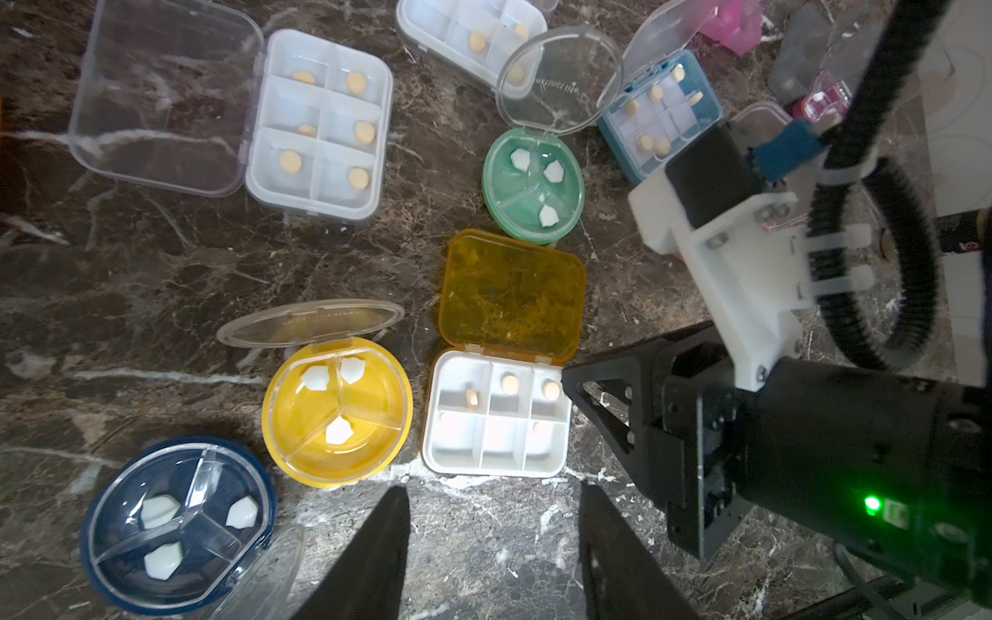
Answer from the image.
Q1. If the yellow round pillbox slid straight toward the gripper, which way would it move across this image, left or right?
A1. right

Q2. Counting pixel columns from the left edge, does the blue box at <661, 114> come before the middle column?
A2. no

